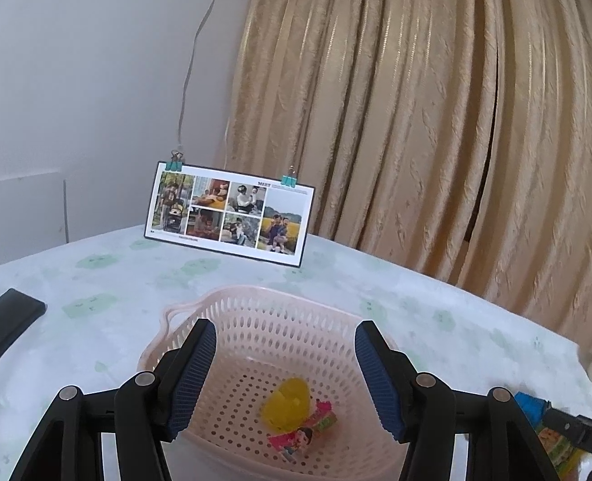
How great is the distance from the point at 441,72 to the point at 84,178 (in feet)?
4.13

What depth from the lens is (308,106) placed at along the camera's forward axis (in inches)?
36.90

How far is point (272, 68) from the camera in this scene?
1.00 m

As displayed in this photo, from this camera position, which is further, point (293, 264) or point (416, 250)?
point (416, 250)

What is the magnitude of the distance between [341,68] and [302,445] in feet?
3.37

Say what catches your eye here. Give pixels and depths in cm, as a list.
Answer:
- pink wrapped sweet (301, 438): 15.9 cm
- pale pink perforated plastic basket (283, 352): 24.4 cm
- small yellow candy (287, 402): 17.6 cm

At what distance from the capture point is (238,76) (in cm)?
103.5

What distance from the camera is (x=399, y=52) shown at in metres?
0.72

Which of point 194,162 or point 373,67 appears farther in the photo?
point 194,162

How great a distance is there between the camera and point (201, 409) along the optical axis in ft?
0.57

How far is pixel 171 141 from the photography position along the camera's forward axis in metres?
0.94

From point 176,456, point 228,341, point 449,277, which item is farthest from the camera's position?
point 449,277

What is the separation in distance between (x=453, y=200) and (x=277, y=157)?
660mm

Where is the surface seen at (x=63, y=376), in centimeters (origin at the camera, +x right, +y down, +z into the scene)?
(-19.5, 11.3, 15.0)

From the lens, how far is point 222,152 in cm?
116.5

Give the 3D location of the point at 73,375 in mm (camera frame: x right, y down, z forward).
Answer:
(-186, 113, 157)

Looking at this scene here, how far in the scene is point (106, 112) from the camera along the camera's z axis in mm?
667

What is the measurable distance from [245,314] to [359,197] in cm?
75.0
